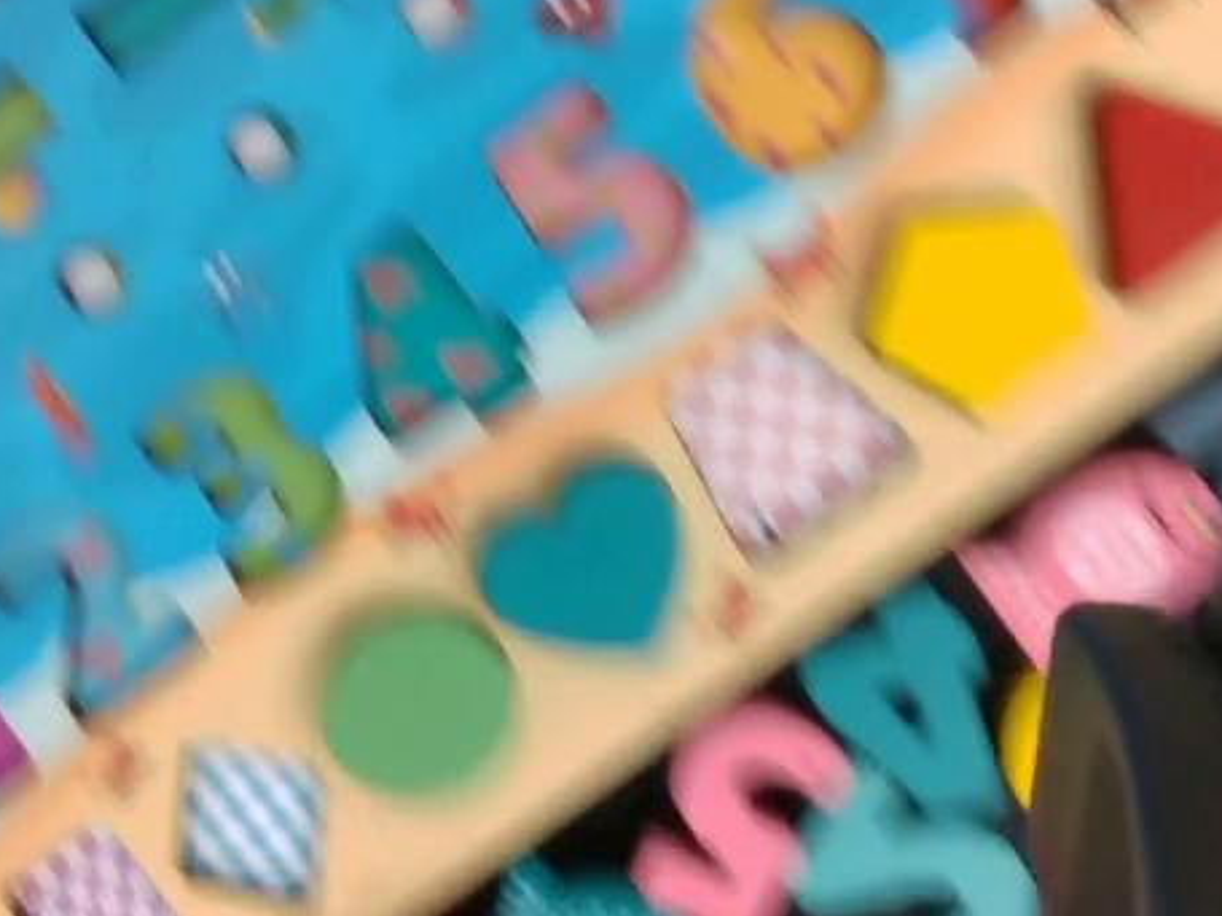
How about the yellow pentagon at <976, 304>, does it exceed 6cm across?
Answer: Nope
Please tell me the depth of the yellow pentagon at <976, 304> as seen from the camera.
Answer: 27.1cm
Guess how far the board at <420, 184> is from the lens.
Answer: 28.3cm
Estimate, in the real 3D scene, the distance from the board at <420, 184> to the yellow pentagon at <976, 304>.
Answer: 9.6cm
